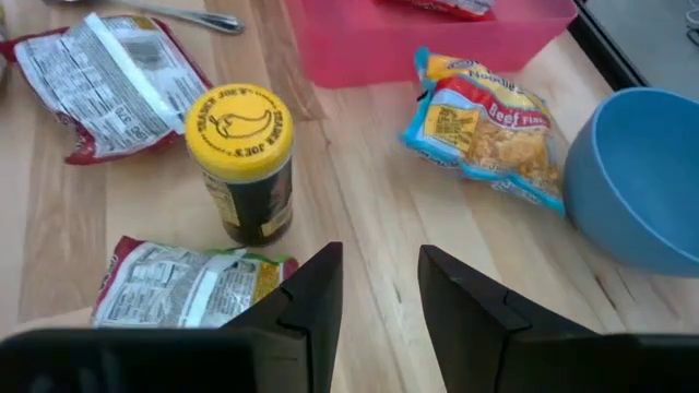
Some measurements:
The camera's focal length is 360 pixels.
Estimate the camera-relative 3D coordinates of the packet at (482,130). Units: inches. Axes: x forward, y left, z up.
(10.5, -3.9, 2.0)
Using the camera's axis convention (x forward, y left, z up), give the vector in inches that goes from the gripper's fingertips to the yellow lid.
(2.0, 2.4, 2.0)
